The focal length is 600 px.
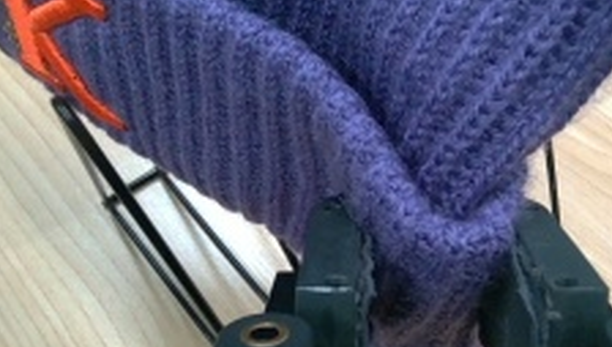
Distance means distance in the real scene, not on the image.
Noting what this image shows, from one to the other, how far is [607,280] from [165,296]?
22.9cm

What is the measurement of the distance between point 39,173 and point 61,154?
0.051 feet

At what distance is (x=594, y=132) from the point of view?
0.344m

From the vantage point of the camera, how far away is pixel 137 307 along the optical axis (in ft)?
0.992

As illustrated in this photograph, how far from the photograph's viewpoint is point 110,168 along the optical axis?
34.2 centimetres

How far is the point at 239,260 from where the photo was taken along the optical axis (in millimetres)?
312

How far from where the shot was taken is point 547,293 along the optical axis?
67 mm

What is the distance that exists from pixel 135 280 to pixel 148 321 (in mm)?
24

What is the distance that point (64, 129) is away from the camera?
1.183ft

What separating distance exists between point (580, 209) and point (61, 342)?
0.278m

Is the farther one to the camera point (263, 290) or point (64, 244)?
point (64, 244)

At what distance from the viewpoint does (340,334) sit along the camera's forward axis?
0.067 meters

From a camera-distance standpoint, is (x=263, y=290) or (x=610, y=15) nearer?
(x=610, y=15)

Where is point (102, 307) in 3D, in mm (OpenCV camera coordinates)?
(-99, 67, 303)

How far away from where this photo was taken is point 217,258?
314mm

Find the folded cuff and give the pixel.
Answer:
[427,285]

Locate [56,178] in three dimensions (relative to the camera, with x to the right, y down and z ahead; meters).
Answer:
(-0.136, 0.004, 0.345)

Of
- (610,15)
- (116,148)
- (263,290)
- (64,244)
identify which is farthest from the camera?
(116,148)
